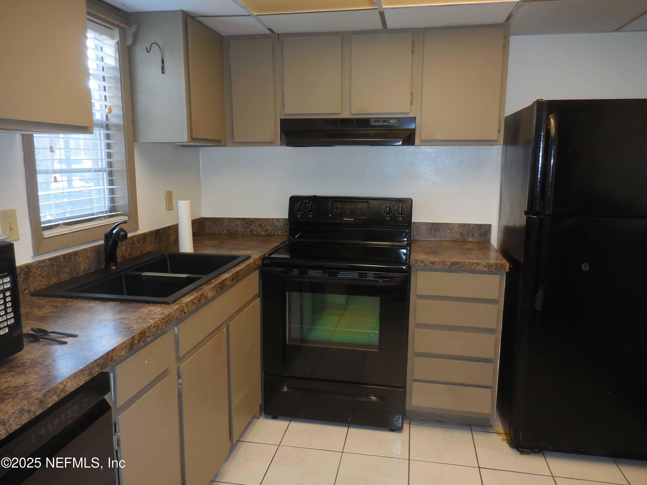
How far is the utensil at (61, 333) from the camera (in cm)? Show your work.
Edge pixels: (31, 329), (77, 336)
True size: about 13.1 cm
Apparent size = sqrt((77 - 31)^2 + (336 - 329)^2) = 47 px
Focal length: about 470 px
Depth = focal length * true size / apparent size = 470 * 13.1 / 47 = 131.0 cm
